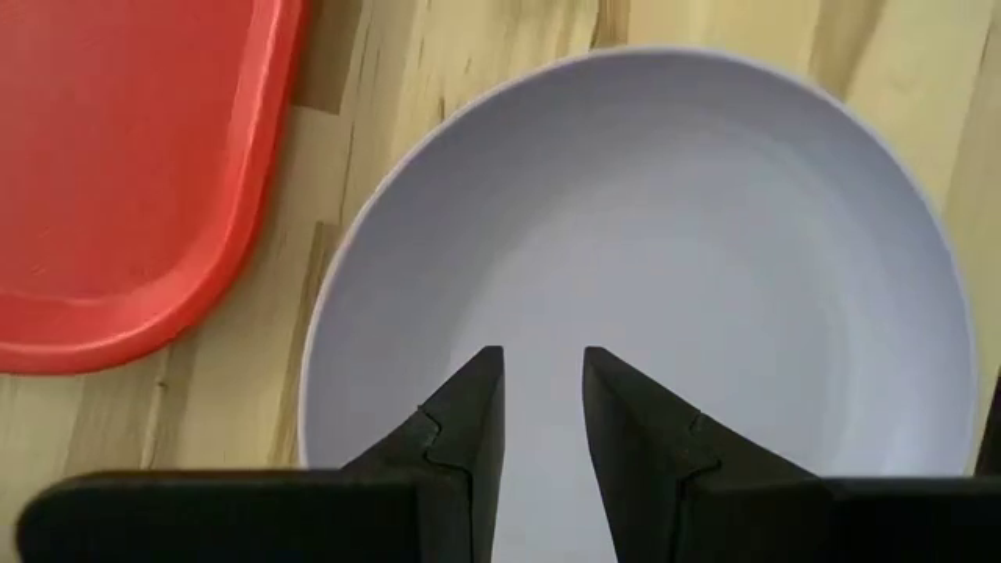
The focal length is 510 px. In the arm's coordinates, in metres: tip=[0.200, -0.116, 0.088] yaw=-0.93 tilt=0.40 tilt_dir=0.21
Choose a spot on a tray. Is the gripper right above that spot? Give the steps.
Tray: pixel (144, 83)
Where the gripper would land: (487, 335)
Offset right in the image: about -0.124 m
Offset up in the image: about 0.093 m
Image right, in the arm's axes = (cos(yaw), sin(yaw)) = (cos(-0.93), sin(-0.93)) = (0.598, -0.802)
Image up, in the arm's axes = (-sin(yaw), cos(yaw)) = (0.802, 0.598)
Move = offset right * image right + offset up * image up = -0.124 * (0.598, -0.802) + 0.093 * (0.802, 0.598) = (0.000, 0.155) m
Goal = tip + move = (0.200, -0.116) + (0.000, 0.155) = (0.200, 0.039) m
Distance to move = sqrt(0.000^2 + 0.155^2) = 0.155 m
Lined up (within 0.02 m)? 0.155 >= 0.02, so no
